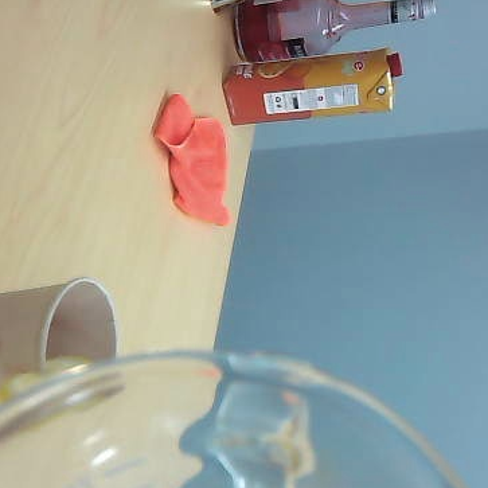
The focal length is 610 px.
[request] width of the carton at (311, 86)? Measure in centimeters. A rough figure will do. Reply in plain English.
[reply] About 8 cm, judging by the image.
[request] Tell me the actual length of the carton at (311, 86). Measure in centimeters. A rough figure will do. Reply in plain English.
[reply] I'd say 23 cm.
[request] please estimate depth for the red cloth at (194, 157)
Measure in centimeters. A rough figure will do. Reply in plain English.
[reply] Close to 69 cm.
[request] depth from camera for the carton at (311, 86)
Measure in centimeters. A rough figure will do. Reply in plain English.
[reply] 84 cm from the camera.
